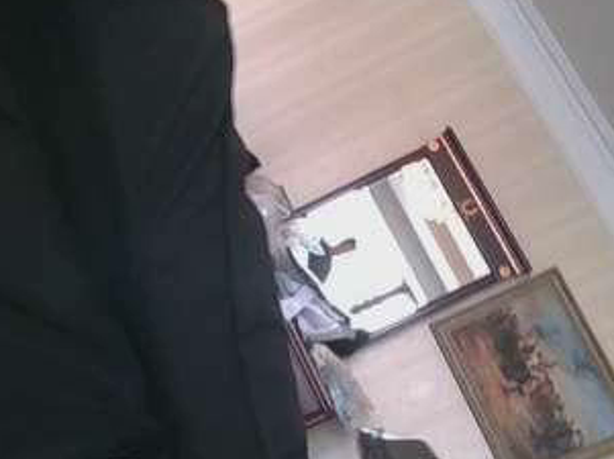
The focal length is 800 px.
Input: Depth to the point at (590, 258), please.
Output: Around 3.68 meters.
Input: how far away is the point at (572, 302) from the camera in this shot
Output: Around 3.63 meters.
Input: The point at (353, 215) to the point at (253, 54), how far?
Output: Around 0.97 meters.
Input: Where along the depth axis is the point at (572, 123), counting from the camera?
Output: Around 3.83 meters.
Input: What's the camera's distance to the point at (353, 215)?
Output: Around 3.76 meters.
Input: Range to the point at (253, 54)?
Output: Around 4.02 meters.
